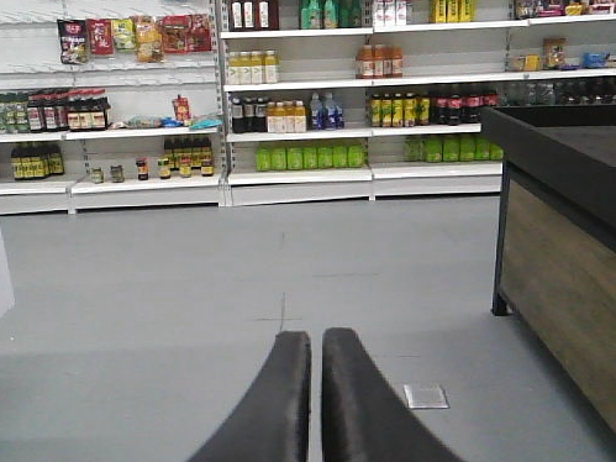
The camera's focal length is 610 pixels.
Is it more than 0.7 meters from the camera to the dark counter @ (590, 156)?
Yes
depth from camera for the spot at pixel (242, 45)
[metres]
Approx. 3.82 meters
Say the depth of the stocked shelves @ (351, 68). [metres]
Approx. 3.89 meters
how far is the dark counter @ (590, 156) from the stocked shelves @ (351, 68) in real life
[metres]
Approx. 2.75 meters
